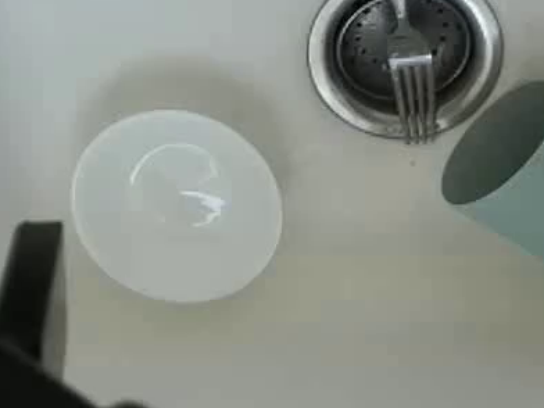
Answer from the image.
Q1. What's the depth to point (38, 53)? Answer in a sentence.
A1. From the viewpoint of this photo, point (38, 53) is 24.8 inches away.

Q2. how far away is point (315, 383) from the camera in this shot
Answer in a sentence.
A2. In camera coordinates, point (315, 383) has a depth of 28.1 inches.

Q3. How far apart are point (90, 292) and point (38, 53) in real space, point to point? Answer in a sentence.
A3. The actual distance between point (90, 292) and point (38, 53) is close to 6.7 inches.

Q4. What distance is point (90, 292) from the camera at? Answer in a sentence.
A4. From the lens, point (90, 292) is about 27.3 inches away.

Q5. I need to know: is point (401, 52) over 20 inches from the camera? Reply YES or NO.
A5. YES

Q6. Verify: point (529, 21) has smaller depth from the camera than point (292, 382). Reply YES or NO.
A6. YES

Q7. In this picture, how far from the camera is point (135, 128)? Answer in a sentence.
A7. Relative to the camera, point (135, 128) sits at a depth of 24.8 inches.

